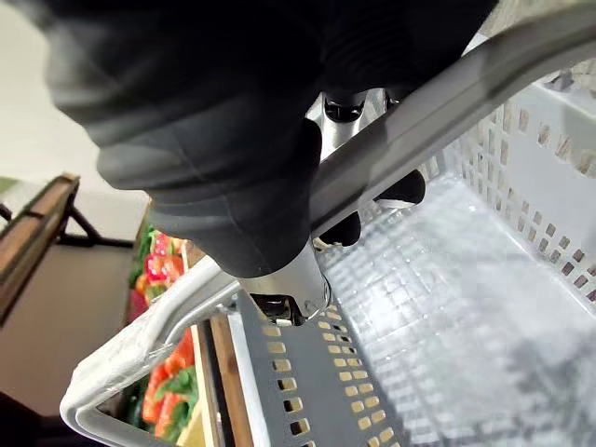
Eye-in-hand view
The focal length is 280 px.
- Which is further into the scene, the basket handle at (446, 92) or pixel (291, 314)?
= pixel (291, 314)
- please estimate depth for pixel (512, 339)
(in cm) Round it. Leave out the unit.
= 26
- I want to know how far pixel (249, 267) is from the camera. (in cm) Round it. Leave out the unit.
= 8
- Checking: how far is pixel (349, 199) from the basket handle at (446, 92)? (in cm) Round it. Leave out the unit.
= 4
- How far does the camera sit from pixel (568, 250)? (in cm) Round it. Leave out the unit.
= 23
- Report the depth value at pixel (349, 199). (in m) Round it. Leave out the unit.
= 0.09
